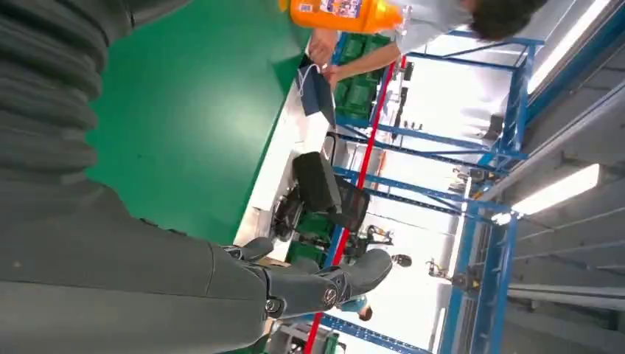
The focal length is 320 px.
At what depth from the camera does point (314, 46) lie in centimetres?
99.4

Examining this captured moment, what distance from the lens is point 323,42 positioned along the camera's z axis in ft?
3.276

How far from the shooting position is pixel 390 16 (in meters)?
0.759

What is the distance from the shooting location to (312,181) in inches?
44.13
